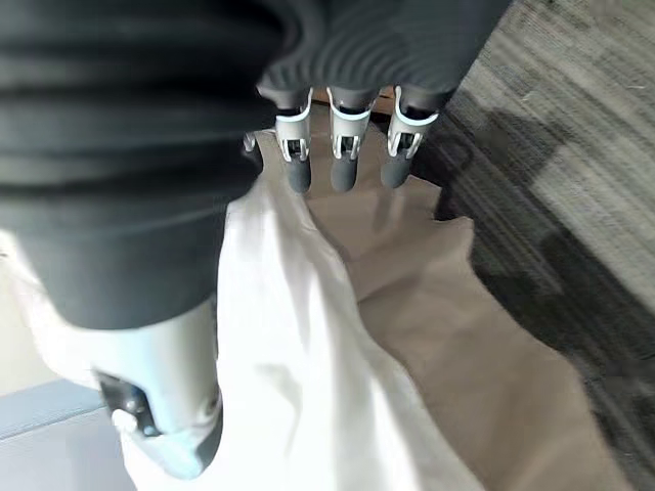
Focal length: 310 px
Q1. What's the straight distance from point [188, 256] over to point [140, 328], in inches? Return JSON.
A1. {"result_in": 0.8}

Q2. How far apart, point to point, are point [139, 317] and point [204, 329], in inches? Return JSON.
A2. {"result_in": 0.6}

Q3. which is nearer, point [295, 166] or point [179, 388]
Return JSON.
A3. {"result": "point [179, 388]"}

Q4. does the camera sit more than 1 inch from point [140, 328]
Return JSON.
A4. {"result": true}

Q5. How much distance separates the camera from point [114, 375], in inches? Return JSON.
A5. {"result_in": 2.7}

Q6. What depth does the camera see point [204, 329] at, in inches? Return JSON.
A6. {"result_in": 3.0}

